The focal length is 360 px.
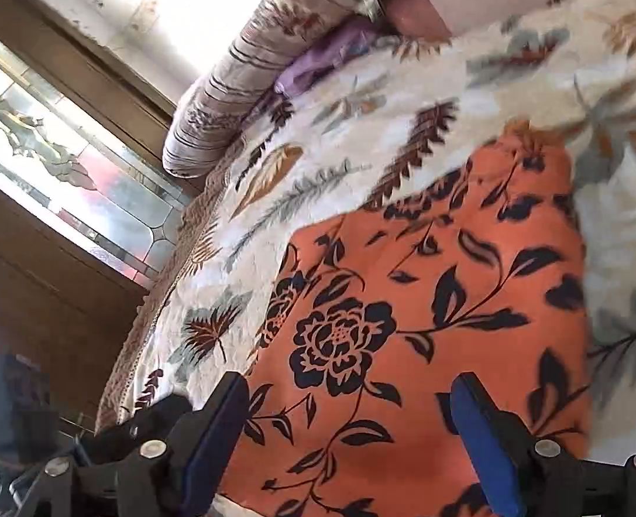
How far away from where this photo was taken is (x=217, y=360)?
0.385 m

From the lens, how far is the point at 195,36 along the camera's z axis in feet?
3.154

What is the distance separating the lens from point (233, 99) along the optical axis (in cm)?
63.2

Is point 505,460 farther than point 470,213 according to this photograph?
No

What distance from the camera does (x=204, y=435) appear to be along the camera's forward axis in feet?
0.262

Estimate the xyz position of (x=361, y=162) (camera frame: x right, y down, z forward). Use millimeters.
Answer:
(52, -118, 428)

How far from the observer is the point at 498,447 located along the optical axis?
0.070 m

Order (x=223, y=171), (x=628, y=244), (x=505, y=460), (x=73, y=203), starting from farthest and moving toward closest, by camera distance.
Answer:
(x=73, y=203) → (x=223, y=171) → (x=628, y=244) → (x=505, y=460)

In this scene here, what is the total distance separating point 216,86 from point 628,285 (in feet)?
2.206

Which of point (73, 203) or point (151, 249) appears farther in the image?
point (151, 249)

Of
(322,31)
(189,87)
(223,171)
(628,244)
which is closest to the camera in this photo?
(628,244)

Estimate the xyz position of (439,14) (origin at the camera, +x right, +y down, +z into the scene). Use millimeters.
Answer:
(192, -411, 474)

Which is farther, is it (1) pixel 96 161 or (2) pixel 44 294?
(1) pixel 96 161

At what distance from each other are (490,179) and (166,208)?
43.18 inches

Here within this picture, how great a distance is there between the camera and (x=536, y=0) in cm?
37.1

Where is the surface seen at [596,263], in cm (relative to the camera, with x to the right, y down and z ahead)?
(17.7, 0.0, 17.9)

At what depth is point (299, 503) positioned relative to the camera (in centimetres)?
17.4

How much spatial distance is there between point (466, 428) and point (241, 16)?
113.9 cm

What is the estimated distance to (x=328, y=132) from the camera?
0.524 metres

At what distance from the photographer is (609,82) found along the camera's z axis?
231mm

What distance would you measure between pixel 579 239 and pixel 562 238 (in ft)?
0.053

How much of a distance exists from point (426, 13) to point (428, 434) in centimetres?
61.8

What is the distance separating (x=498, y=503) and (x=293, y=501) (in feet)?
0.503
